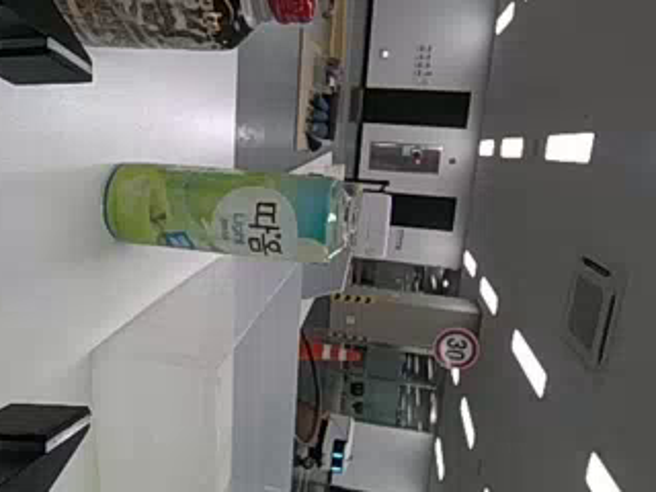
- Is the surface at [415, 105] further back in the scene than the surface at [93, 210]?
- Yes.
- How far is the surface at [437, 183] from where the picture was taken? Answer in centimeters. No need to be exact.
- 694 cm from the camera.
- What's the depth of the surface at [620, 240] in this frame? Answer in centimeters. No need to be exact.
- The surface at [620, 240] sits about 308 cm away.
- Depth of the surface at [630, 76] from the viewer? Answer in centimeters. No need to be exact.
- The camera is 314 cm from the surface at [630, 76].
- Along the viewing direction, how far away is the surface at [634, 152]? Answer in centimeters. No need to be exact.
- 302 cm from the camera.
- Give the depth of the surface at [595, 316] relative to the camera. Answer in centimeters. No need to be exact.
- Around 328 cm.
